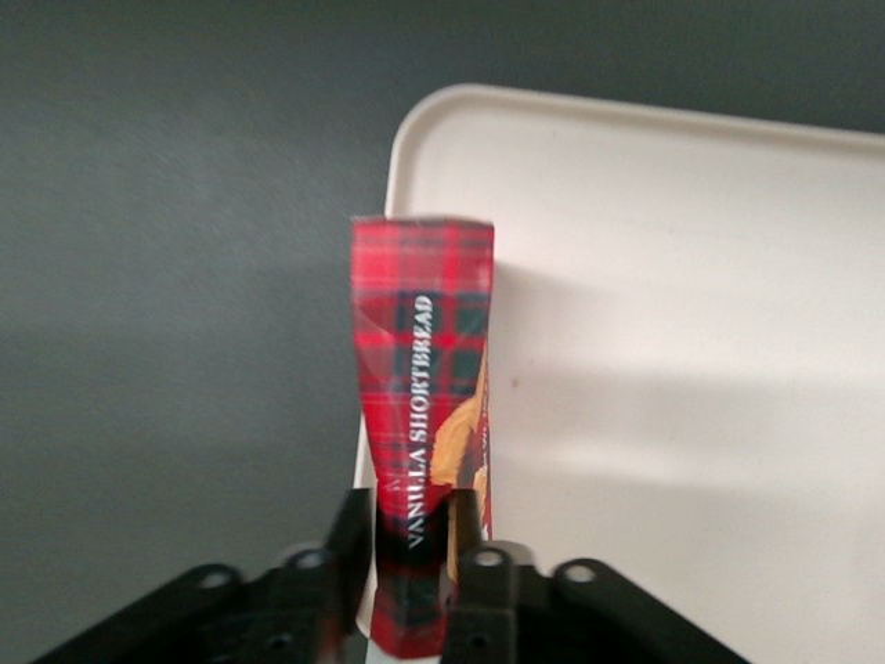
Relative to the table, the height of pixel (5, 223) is 0.0 cm.
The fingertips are 9.4 cm off the table.
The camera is 25.1 cm above the table.
